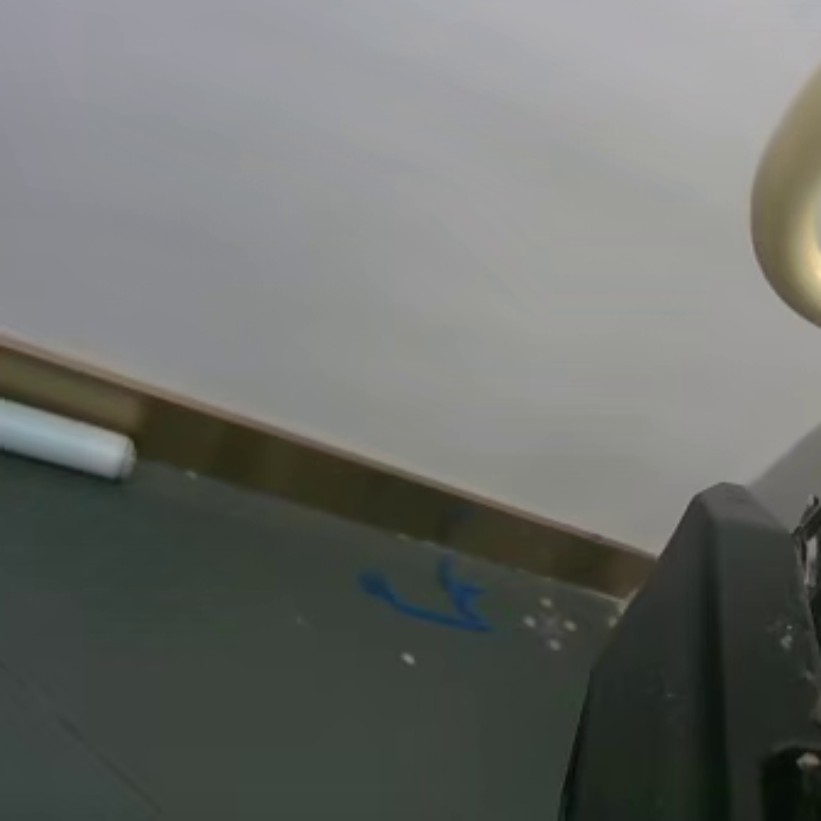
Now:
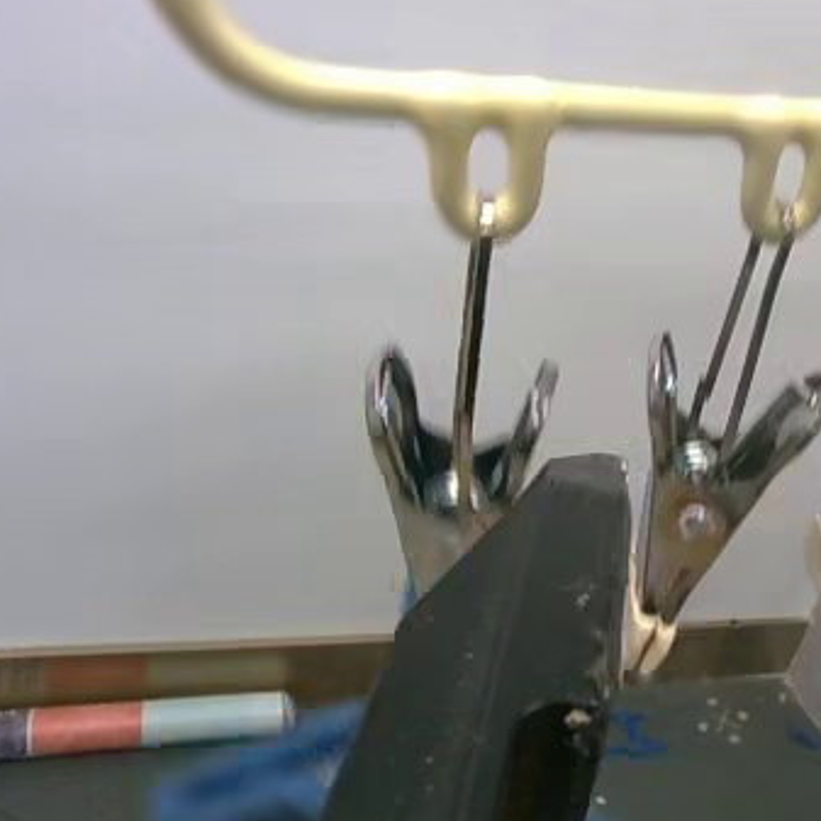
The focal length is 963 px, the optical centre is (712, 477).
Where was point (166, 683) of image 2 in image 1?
[9, 384]
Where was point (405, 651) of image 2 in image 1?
on the gripper
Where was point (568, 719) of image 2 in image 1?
on the gripper
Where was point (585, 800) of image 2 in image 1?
on the gripper
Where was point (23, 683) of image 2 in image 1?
out of view
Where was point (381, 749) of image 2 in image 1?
on the gripper
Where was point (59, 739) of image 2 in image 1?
out of view
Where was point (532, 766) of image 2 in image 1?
on the gripper
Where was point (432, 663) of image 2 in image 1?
on the gripper
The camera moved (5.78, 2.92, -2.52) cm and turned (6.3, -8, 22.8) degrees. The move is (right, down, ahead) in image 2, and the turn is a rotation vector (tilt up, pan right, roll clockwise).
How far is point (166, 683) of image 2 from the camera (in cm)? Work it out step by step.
Same point in image 1: (9, 384)
Lens distortion: too large to triangulate
Depth ≈ 82.3 cm
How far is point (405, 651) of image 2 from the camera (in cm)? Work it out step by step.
Same point in image 1: it moves with the camera, so can't triangulate
Depth ≈ 7.0 cm
